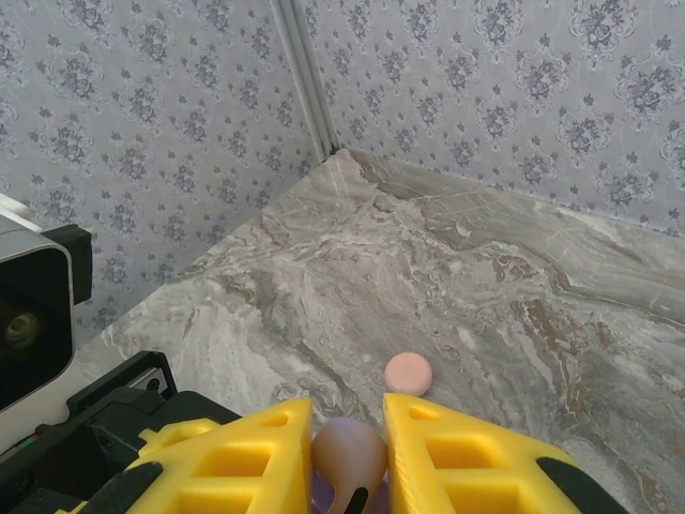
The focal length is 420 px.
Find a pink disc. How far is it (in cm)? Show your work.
Position in the image: (408, 373)
Edges: (386, 368), (433, 378)
Span in pixels = √((433 − 386)² + (378 − 368)²) = 48 px
True span ≈ 4.9 cm
Depth = focal length × true span ÷ span in pixels = 420 × 4.9 ÷ 48 = 42.9 cm
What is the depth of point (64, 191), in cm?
57.7
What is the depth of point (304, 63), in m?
0.770
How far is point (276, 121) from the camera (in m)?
0.792
